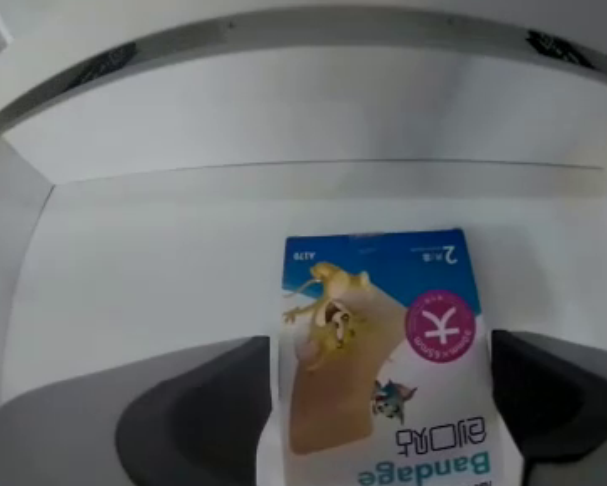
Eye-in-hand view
Q: Roughly how far is the spot at (584, 156) from the spot at (554, 210) in the actual scene? [millimeters] Number only.
A: 54
Q: The spot at (577, 277) is how far from the camera? [millimeters] Number only.
A: 92
Q: camera to the spot at (213, 235) distance pls
[millimeters] Number only.
A: 150
Q: From where this photo was taken, how far away is the spot at (584, 156)? [millimeters] Number only.
A: 99
Q: How much distance separates the camera from the spot at (191, 153)? [millimeters] Number only.
A: 162
